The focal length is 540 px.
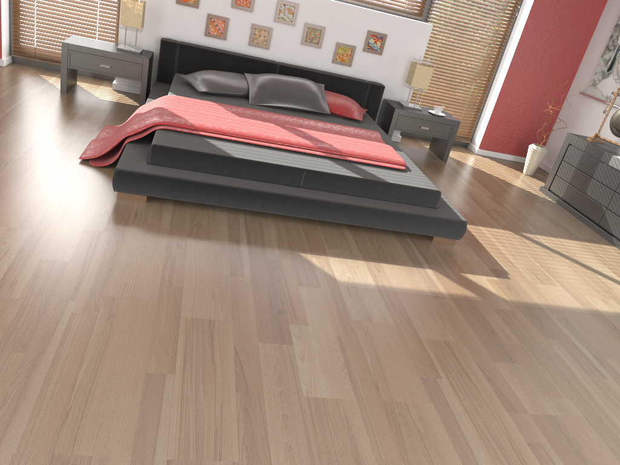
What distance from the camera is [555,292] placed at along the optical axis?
3259 mm

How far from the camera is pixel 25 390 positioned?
1.70m

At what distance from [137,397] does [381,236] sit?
78.7 inches

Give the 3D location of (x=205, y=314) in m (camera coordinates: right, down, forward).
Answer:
(-0.44, 0.35, 2.27)

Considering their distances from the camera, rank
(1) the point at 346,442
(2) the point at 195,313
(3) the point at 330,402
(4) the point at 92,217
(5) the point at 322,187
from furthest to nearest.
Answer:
(5) the point at 322,187 > (4) the point at 92,217 > (2) the point at 195,313 > (3) the point at 330,402 > (1) the point at 346,442

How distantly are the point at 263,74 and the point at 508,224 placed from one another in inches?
94.0

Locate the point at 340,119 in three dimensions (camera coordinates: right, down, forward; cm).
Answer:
(27, -99, 471)

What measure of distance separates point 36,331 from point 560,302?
2.74 m

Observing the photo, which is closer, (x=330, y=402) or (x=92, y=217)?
(x=330, y=402)

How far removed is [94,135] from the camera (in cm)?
387

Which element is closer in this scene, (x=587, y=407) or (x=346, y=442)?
(x=346, y=442)

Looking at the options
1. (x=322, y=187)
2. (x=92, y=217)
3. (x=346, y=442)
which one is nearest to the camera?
(x=346, y=442)

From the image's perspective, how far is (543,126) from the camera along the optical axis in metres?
5.52

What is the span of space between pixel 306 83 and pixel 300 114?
32cm

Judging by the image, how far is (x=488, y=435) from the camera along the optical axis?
1997 mm

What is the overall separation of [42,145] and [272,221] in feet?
5.31

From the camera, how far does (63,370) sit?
181 centimetres

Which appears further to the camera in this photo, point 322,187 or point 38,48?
point 38,48

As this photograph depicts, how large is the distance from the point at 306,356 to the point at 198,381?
0.46m

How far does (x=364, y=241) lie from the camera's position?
3292 millimetres

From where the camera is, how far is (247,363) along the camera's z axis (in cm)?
205

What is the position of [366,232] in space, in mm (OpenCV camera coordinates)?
(361, -2, 3422)

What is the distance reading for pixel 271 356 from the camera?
2123mm
